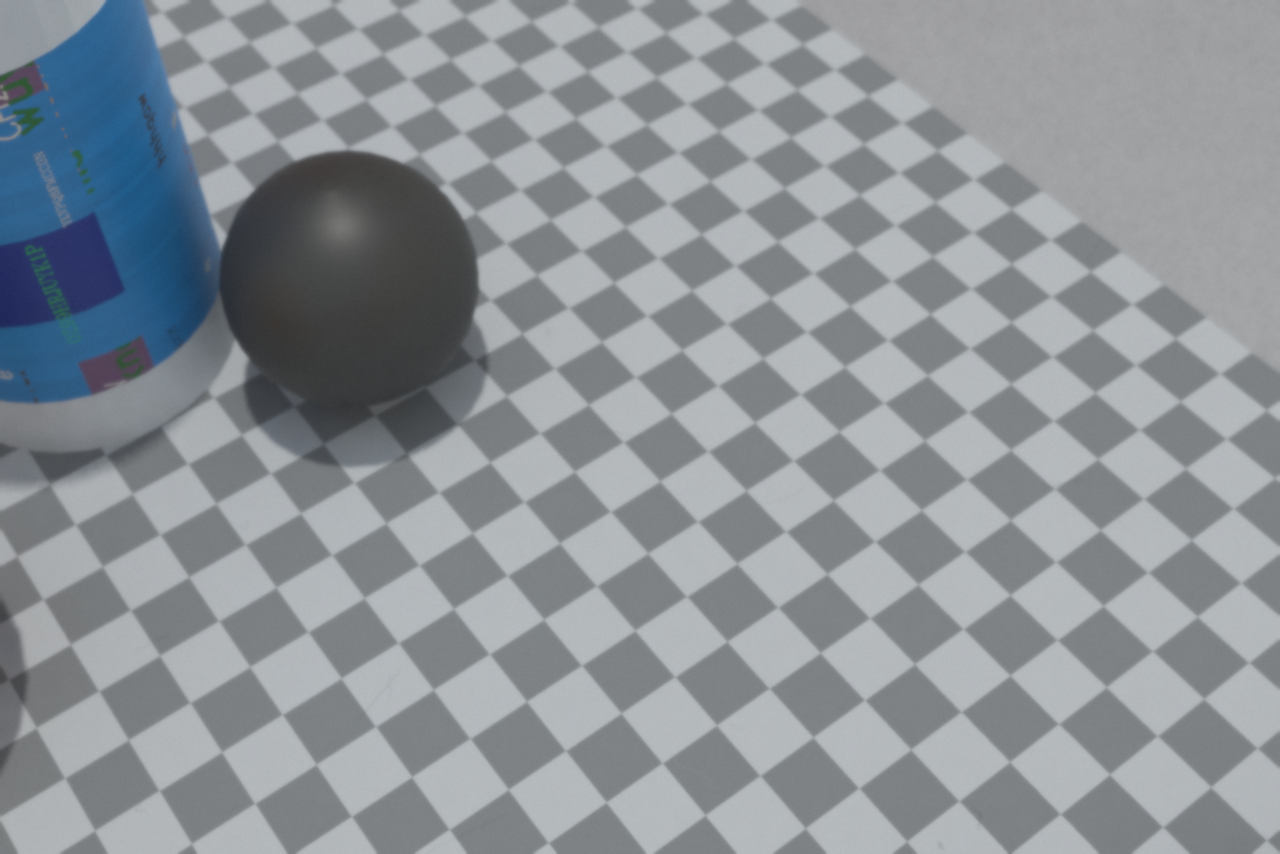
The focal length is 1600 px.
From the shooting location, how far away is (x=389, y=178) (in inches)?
11.13

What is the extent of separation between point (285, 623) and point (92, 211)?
3.04 inches

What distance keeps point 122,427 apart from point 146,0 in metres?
0.135

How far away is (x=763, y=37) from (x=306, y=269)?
148 millimetres

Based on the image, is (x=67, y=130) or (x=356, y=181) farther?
(x=356, y=181)

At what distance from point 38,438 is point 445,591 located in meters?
0.084

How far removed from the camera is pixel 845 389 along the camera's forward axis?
0.310 meters

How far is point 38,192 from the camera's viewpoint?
255mm

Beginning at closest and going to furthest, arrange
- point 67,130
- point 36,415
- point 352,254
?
point 67,130
point 352,254
point 36,415

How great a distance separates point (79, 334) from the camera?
280 millimetres

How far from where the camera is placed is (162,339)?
0.293m

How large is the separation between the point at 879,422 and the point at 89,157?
0.149m

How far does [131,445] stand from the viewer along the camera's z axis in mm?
304

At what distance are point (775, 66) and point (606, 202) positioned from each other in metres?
0.058

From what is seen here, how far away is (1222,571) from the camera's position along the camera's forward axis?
0.932 ft

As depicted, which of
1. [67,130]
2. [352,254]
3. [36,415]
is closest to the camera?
[67,130]

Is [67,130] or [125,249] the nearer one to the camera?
[67,130]

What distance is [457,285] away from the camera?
0.286m

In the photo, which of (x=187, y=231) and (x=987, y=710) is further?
(x=187, y=231)

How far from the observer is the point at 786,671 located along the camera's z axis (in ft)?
0.895

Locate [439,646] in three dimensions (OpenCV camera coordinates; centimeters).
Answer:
(-3.5, 3.8, 27.6)

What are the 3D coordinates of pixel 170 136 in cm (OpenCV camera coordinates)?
(-8.1, -5.0, 27.7)

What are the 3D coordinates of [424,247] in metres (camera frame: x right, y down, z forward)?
(-0.038, -0.031, 0.280)
